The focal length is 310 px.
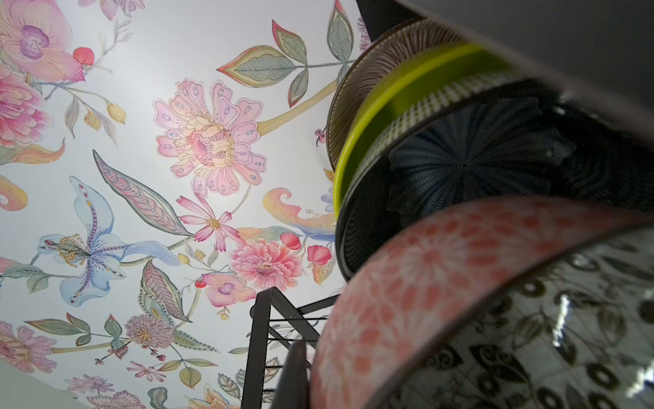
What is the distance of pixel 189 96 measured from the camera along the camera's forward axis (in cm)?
35.2

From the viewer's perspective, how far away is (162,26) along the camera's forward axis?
307 millimetres

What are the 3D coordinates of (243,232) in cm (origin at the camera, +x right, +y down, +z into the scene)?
(-12.9, 3.8, 47.6)

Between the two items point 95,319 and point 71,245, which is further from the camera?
point 95,319

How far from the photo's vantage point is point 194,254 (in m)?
0.49

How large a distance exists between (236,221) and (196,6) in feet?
0.87

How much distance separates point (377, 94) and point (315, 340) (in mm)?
307

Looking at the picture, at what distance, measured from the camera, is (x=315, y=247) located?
0.50 meters

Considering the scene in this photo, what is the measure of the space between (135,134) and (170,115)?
0.176 ft

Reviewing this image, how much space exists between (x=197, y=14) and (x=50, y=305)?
553 mm

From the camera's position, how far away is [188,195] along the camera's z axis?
430 mm

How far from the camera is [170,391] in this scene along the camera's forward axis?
28.65 inches

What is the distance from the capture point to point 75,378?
0.68 m

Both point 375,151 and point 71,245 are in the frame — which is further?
point 71,245

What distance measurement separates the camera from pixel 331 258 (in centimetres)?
51.8

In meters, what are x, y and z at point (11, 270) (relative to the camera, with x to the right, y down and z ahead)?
(-0.506, 0.098, 0.488)

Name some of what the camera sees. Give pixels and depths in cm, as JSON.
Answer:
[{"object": "dark blue bowl", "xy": [474, 157], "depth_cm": 14.1}]
